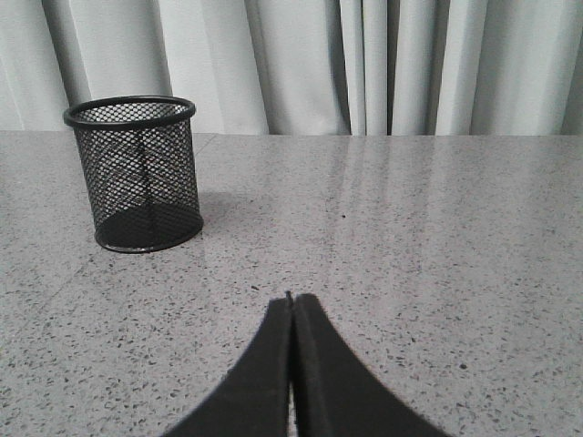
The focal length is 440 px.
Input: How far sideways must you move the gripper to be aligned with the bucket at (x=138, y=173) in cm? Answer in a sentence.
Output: The lateral offset of the bucket at (x=138, y=173) from the gripper fingertips is 10.3 centimeters left.
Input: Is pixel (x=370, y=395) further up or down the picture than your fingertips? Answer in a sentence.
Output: Pixel (x=370, y=395) is further down in the picture.
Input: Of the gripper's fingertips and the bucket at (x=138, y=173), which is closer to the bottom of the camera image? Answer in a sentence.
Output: The gripper's fingertips are nearer the bottom of the camera image than the bucket at (x=138, y=173).
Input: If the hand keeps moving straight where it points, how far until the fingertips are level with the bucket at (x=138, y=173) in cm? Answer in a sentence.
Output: The fingertips would come level with the bucket at (x=138, y=173) after a forward move of 19.3 centimeters.
